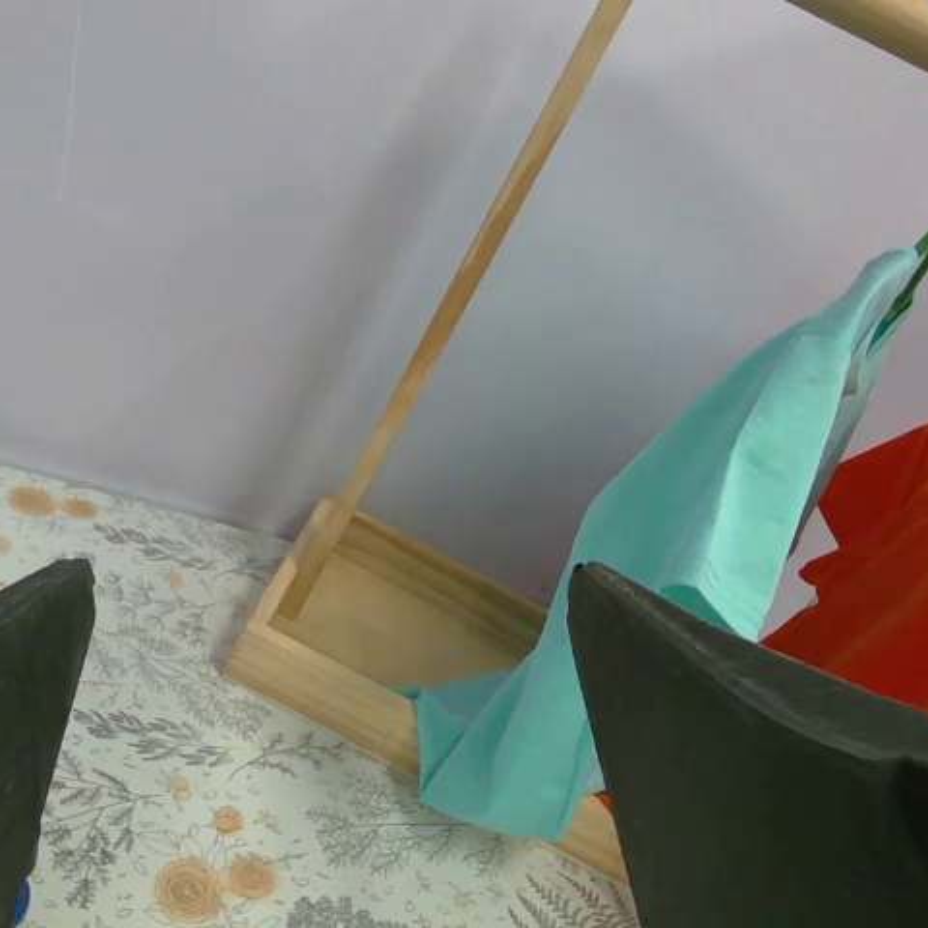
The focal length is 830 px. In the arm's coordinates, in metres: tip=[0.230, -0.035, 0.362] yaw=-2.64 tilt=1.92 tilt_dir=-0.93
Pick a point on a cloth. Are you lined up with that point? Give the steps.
Cloth: at (691, 522)
Where the gripper would land if it went straight down: below the picture
Offset right in the picture ~ 0.178 m
Offset up in the picture ~ 0.179 m
Picture right, in the arm's axes = (cos(yaw), sin(yaw)) = (cos(-2.64), sin(-2.64)) = (-0.877, -0.481)
Picture up, in the arm's axes = (-sin(yaw), cos(yaw)) = (0.481, -0.877)
Move = offset right * picture right + offset up * picture up = 0.178 * (-0.877, -0.481) + 0.179 * (0.481, -0.877) = (-0.070, -0.243) m
Goal = tip + move = (0.230, -0.035) + (-0.070, -0.243) = (0.160, -0.278) m
Distance to move = sqrt((-0.070)**2 + (-0.243)**2) = 0.253 m
Lined up (within 0.02 m)? 0.253 >= 0.02, so no
